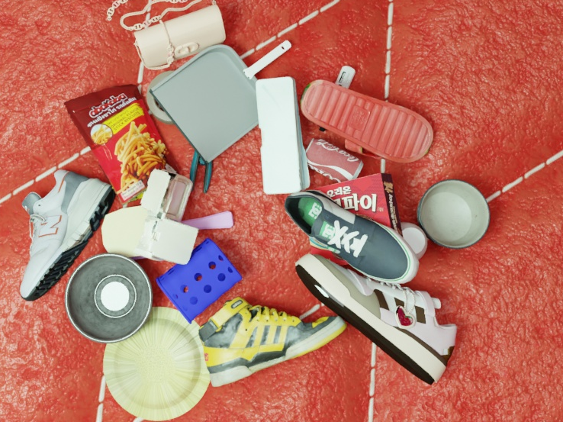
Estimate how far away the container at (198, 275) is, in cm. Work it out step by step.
Edges: (171, 302), (226, 256)
Real size ≈ 11.8 cm
Apparent size = √((226 − 171)² + (302 − 256)²) = 72 px
Focal length ≈ 700 px
Distance from the camera = focal length × real size ÷ apparent size = 700 × 11.8 ÷ 72 = 114.7 cm
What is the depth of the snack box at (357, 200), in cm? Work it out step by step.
Edges: (346, 181), (345, 264)
Real size ≈ 13.7 cm
Apparent size = √((346 − 345)² + (264 − 181)²) = 83 px
Distance from the camera = focal length × real size ÷ apparent size = 700 × 13.7 ÷ 83 = 115.5 cm
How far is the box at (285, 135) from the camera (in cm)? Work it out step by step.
Edges: (277, 77), (287, 193)
Real size ≈ 19.8 cm
Apparent size = √((287 − 277)² + (193 − 77)²) = 116 px
Distance from the camera = focal length × real size ÷ apparent size = 700 × 19.8 ÷ 116 = 119.5 cm
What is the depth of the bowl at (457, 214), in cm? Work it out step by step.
Edges: (417, 213), (489, 213)
Real size ≈ 12.2 cm
Apparent size = 489 − 417 = 72 px
Distance from the camera = focal length × real size ÷ apparent size = 700 × 12.2 ÷ 72 = 118.6 cm
